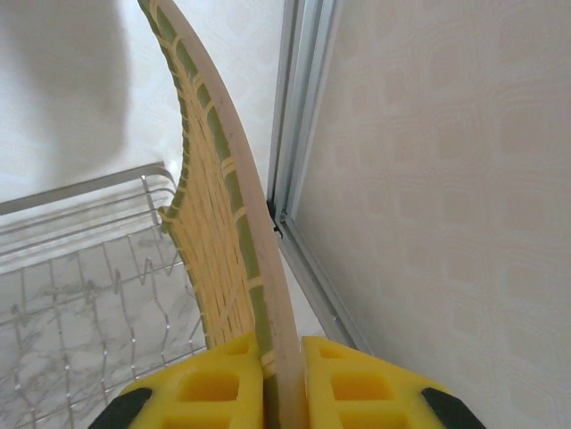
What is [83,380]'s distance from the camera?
36.7 cm

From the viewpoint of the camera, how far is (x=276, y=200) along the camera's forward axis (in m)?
0.529

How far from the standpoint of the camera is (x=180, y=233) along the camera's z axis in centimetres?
27.4

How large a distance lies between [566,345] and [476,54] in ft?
0.621

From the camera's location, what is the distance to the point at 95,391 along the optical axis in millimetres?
363

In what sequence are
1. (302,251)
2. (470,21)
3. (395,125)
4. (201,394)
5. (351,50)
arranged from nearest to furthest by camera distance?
(201,394), (470,21), (395,125), (351,50), (302,251)

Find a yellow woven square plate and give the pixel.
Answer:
(224,224)

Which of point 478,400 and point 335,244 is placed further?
point 335,244

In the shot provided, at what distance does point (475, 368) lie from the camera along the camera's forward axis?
0.297 m

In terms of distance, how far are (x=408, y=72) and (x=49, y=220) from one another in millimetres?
393

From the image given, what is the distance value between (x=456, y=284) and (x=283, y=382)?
265mm

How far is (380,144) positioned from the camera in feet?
1.061

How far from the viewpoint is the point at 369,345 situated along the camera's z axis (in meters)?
0.457

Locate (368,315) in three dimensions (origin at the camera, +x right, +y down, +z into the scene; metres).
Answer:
(0.104, 0.122, 0.440)

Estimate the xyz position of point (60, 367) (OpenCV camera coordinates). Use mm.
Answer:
(-241, 160, 371)

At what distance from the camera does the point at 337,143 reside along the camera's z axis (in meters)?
0.390

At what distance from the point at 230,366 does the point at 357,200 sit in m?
0.333

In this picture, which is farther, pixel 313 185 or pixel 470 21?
pixel 313 185
